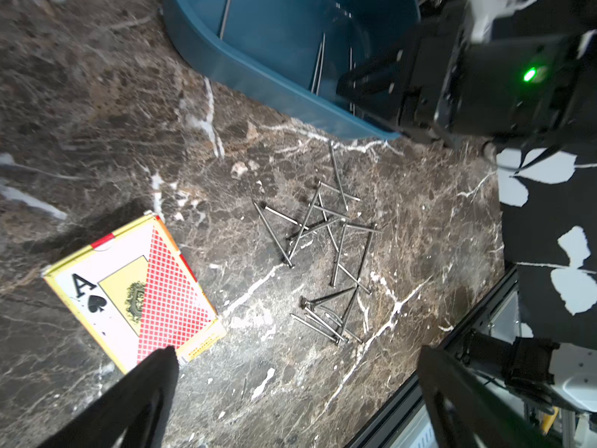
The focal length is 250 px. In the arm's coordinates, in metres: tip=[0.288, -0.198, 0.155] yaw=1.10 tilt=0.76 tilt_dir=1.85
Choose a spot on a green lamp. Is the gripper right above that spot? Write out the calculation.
Green lamp: at (529, 74)
Spot straight below the gripper: (202, 285)
Offset right in the image ≈ 0.139 m
Offset up in the image ≈ 0.129 m
Image right, in the arm's axes = (cos(yaw), sin(yaw)) = (cos(1.10), sin(1.10)) = (0.454, 0.891)
Image up, in the arm's axes = (-sin(yaw), cos(yaw)) = (-0.891, 0.454)
Move = offset right × image right + offset up × image up = 0.139 × (0.454, 0.891) + 0.129 × (-0.891, 0.454) = (-0.052, 0.182) m
Goal = tip + move = (0.288, -0.198) + (-0.052, 0.182) = (0.236, -0.016) m
Length of the move = √((-0.052)² + 0.182²) = 0.189 m
Lined up (within 0.02 m)? 0.189 ≥ 0.02, so no
